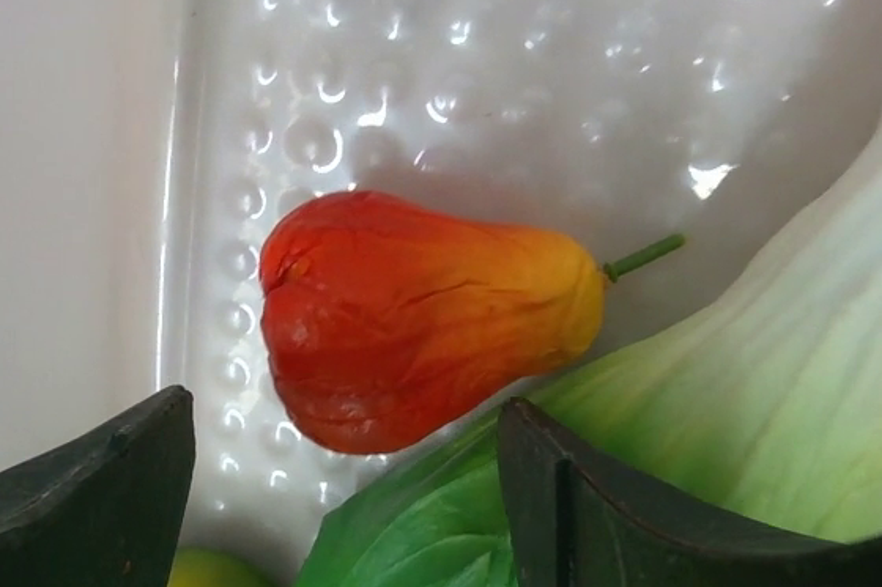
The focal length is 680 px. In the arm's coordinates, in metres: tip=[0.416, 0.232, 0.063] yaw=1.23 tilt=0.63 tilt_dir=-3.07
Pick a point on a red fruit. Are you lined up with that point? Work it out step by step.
Red fruit: at (419, 318)
Going straight down, the gripper lands at: (344, 403)
Error right in the picture: about 0.018 m
Error up in the picture: about 0.022 m
Picture right, in the arm's axes = (cos(yaw), sin(yaw)) = (cos(1.23), sin(1.23)) = (0.334, 0.942)
Picture up, in the arm's axes = (-sin(yaw), cos(yaw)) = (-0.942, 0.334)
Move = error right * picture right + error up * picture up = 0.018 * (0.334, 0.942) + 0.022 * (-0.942, 0.334) = (-0.015, 0.024) m
New position = tip + move = (0.416, 0.232) + (-0.015, 0.024) = (0.401, 0.256) m
Distance to move = sqrt((-0.015)^2 + 0.024^2) = 0.028 m
Lined up (within 0.02 m)? 0.028 >= 0.02, so no
